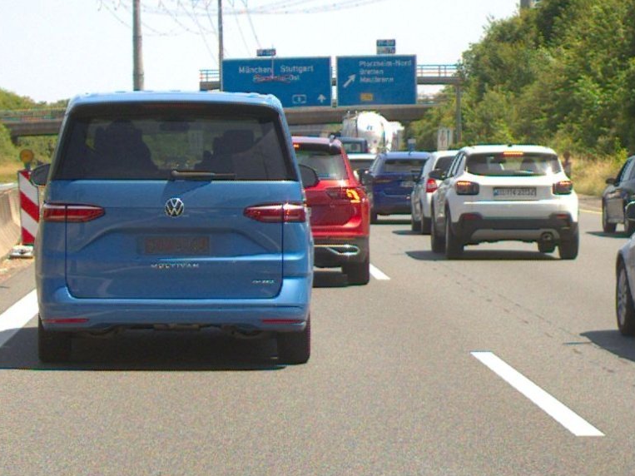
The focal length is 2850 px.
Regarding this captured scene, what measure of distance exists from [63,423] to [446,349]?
19.9 feet

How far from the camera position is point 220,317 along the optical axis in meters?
18.8

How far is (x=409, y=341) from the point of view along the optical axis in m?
22.1

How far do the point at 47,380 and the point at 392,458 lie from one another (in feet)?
16.2

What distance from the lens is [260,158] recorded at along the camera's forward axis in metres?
19.1

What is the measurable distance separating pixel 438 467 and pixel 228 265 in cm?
558

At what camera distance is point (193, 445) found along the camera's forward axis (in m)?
14.5

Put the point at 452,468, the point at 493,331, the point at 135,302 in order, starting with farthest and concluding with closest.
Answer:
the point at 493,331 → the point at 135,302 → the point at 452,468

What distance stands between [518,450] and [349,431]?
1098mm

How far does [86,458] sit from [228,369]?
18.7 feet

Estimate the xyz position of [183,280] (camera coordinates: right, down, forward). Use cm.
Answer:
(-88, 27, 1883)

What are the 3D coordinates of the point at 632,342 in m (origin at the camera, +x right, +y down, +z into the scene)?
(2.42, 0.80, 21.99)

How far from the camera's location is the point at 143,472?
43.1 feet

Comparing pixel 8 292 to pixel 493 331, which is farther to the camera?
pixel 8 292

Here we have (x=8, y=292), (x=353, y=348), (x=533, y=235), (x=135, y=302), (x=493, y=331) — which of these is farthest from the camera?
(x=533, y=235)

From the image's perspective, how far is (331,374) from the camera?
19.2 m

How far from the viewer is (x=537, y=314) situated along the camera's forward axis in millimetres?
25945

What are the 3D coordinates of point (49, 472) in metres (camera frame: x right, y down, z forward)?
(-1.25, 1.08, 13.28)

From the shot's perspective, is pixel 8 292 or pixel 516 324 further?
pixel 8 292

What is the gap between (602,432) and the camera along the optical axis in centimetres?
1515

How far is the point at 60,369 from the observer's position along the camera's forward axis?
753 inches

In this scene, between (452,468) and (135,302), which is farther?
(135,302)

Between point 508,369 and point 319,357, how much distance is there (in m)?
1.28
